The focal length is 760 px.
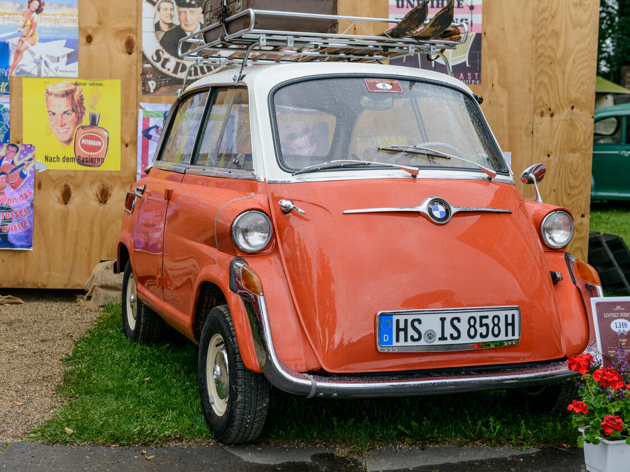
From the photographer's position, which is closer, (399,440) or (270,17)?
(399,440)

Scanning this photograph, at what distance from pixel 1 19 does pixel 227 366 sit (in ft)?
16.0

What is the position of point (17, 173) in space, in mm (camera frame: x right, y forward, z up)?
(-2750, 7083, 574)

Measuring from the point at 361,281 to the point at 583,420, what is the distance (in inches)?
45.5

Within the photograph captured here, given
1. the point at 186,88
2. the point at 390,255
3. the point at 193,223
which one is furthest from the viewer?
the point at 186,88

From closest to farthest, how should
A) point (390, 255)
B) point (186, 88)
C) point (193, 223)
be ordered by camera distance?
point (390, 255) < point (193, 223) < point (186, 88)

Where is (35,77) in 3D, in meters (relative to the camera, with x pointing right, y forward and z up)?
(-2.56, 7.02, 1.45)

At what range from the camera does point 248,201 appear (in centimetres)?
363

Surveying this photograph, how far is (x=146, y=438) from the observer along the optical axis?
382cm

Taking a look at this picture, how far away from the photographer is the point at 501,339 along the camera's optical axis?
3.45 metres

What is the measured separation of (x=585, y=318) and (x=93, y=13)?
5.28 metres

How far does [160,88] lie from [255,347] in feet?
14.1

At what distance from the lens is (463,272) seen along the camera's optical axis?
3.47 meters

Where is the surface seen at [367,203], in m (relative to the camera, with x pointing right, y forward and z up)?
(0.24, 3.53, 0.15)

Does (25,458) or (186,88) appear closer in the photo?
(25,458)

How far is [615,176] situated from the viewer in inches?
590

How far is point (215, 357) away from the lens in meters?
3.85

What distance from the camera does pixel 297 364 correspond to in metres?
3.29

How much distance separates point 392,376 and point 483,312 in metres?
0.51

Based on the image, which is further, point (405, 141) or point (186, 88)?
point (186, 88)

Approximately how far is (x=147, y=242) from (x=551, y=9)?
14.5 ft

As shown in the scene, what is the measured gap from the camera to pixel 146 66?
23.1ft

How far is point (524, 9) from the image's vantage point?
7.06 meters
